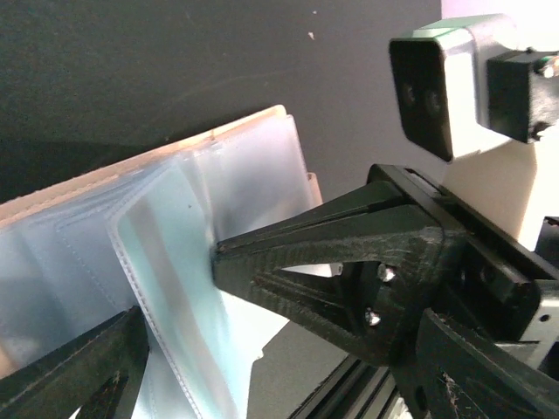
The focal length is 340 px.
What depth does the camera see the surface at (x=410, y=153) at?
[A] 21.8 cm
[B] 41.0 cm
B

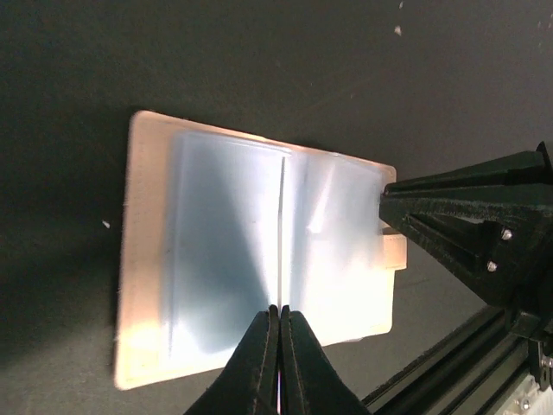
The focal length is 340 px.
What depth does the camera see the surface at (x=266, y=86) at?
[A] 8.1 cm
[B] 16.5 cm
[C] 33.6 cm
B

